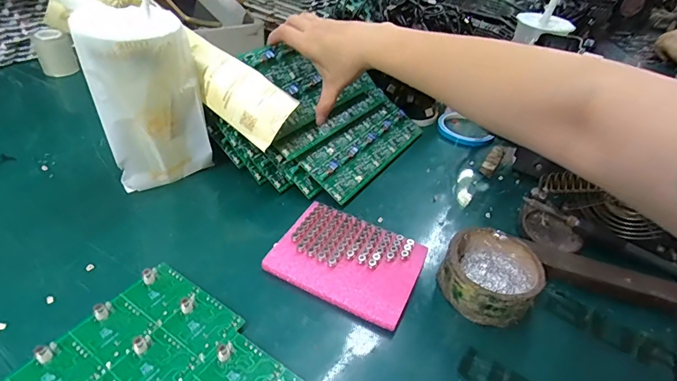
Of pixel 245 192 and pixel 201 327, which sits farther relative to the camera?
pixel 245 192

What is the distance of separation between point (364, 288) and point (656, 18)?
1.227 metres

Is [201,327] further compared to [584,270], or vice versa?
[584,270]

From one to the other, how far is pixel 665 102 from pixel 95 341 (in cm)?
43.7

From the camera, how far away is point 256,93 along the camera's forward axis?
1.469ft

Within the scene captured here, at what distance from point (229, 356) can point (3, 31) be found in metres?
0.676

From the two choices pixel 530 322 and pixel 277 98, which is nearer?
pixel 530 322

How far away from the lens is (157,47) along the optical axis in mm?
374

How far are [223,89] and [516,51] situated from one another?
0.297 meters

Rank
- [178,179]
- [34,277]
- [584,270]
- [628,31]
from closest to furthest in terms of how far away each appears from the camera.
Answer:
1. [34,277]
2. [584,270]
3. [178,179]
4. [628,31]

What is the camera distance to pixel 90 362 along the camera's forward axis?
0.306 metres

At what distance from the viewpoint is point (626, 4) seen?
1.008m

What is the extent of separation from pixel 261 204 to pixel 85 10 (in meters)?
0.260

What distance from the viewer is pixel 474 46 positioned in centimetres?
36.4

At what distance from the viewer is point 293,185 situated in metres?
0.489

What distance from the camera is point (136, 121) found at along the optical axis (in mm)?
412

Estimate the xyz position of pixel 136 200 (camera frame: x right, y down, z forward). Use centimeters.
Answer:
(-23.7, 1.2, 46.3)

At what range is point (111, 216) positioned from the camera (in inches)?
17.24

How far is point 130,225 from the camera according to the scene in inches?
16.95

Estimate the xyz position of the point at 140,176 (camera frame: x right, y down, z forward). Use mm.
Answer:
(-230, -17, 458)

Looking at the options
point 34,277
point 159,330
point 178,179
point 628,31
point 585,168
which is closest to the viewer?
point 585,168

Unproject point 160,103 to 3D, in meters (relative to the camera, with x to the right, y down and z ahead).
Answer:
(-0.188, -0.091, 0.415)

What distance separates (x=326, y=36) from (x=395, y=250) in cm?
24.9
